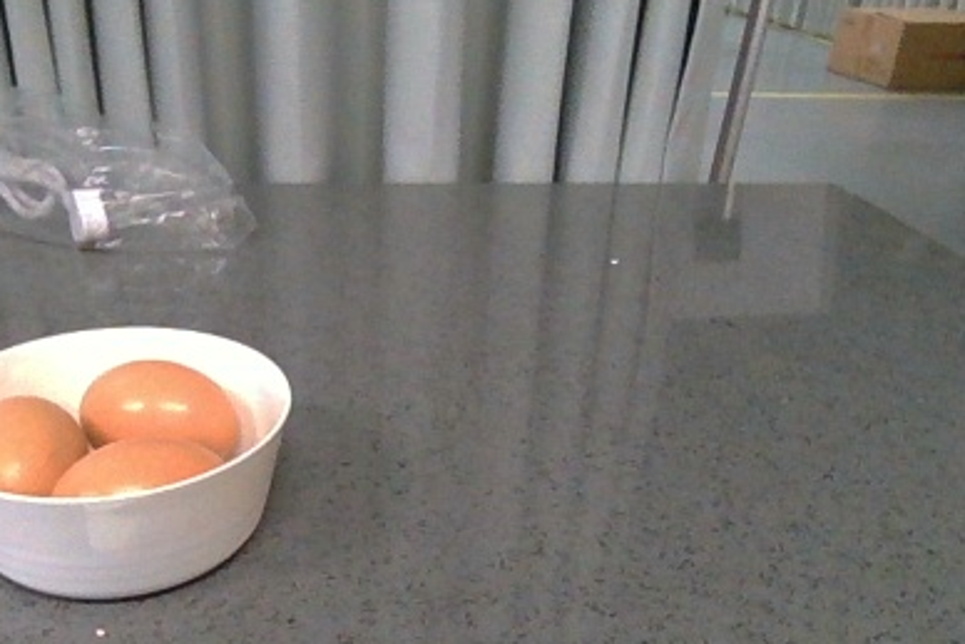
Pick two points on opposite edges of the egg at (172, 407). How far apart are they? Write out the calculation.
Physical span ≈ 5.4 cm
Edges: (83, 399), (237, 414)
Span in the image = √((237 − 83)² + (414 − 399)²) = 155 px
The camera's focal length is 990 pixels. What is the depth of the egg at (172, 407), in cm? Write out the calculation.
Depth = focal length × physical span / span in the image = 990 × 5.4 / 155 = 34.5 cm
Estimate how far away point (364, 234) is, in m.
0.638
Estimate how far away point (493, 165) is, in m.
0.770
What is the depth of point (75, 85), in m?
0.701
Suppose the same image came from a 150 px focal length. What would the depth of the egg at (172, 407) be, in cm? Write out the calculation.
Depth = focal length × physical span / span in the image = 150 × 5.4 / 155 = 5.2 cm
